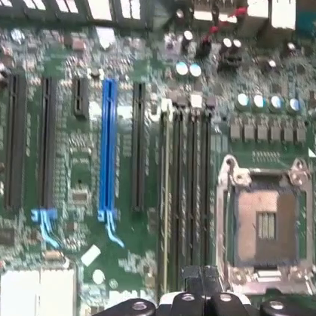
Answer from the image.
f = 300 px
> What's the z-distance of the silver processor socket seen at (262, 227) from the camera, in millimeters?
Approx. 222 mm.
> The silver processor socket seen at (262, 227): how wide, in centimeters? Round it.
Approx. 8 cm.
